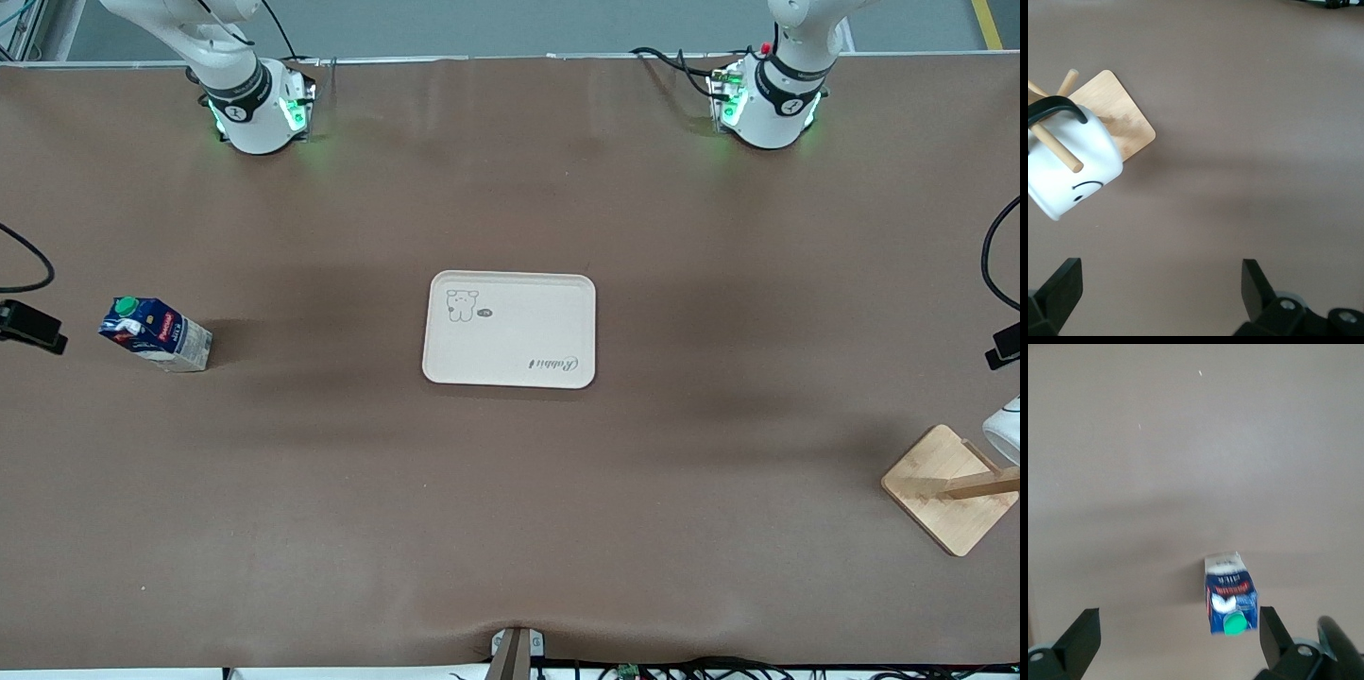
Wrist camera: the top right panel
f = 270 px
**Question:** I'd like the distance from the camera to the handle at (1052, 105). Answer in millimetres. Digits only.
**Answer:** 208

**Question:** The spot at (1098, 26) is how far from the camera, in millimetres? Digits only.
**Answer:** 503

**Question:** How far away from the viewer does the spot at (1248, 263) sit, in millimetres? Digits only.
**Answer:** 144

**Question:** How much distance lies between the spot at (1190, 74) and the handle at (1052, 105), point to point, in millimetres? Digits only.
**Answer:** 358

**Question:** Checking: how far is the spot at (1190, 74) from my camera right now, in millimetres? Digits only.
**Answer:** 524

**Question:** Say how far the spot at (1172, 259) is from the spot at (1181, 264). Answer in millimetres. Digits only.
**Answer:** 19

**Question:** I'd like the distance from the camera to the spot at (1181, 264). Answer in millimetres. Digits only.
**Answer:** 552

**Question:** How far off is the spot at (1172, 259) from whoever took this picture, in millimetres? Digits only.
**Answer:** 550

